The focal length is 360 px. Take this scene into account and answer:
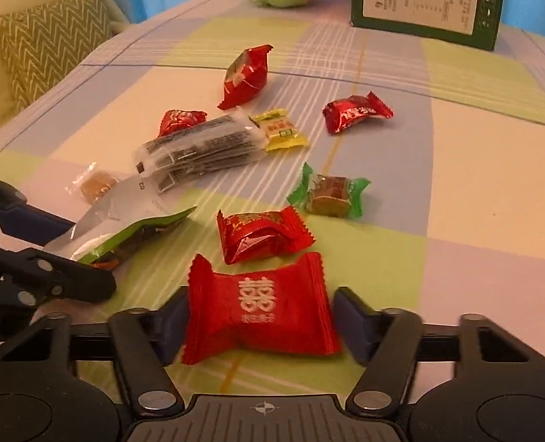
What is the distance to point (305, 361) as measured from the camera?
0.152 meters

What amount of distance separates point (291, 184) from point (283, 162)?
23 mm

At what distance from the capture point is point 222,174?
24.0cm

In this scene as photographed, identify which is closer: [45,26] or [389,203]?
[389,203]

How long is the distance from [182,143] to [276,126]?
0.069 meters

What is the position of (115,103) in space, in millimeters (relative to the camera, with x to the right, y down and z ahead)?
(-152, -113, 321)

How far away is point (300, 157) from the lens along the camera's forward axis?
0.816 feet

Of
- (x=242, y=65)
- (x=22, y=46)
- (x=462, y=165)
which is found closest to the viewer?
(x=462, y=165)

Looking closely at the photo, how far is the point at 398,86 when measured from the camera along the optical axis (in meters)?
0.315

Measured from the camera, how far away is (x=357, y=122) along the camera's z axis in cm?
26.8

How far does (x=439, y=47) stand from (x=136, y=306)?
1.432 ft

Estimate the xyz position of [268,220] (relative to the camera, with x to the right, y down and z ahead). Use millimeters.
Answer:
(-2, 0, 186)

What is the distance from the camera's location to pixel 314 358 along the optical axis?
15.3cm

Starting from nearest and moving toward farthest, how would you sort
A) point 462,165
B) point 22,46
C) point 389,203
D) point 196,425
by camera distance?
point 196,425, point 389,203, point 462,165, point 22,46

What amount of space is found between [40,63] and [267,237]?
111.3 centimetres

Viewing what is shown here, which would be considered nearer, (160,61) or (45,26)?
(160,61)

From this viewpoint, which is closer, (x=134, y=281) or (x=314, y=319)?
(x=314, y=319)

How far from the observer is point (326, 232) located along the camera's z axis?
0.664 feet

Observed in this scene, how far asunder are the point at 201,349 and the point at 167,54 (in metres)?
0.368

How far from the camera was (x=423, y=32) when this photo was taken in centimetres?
41.0

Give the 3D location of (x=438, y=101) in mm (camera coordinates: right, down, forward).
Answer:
(151, -107, 297)

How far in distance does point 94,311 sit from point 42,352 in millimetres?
103

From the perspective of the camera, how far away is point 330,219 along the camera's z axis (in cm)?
20.9
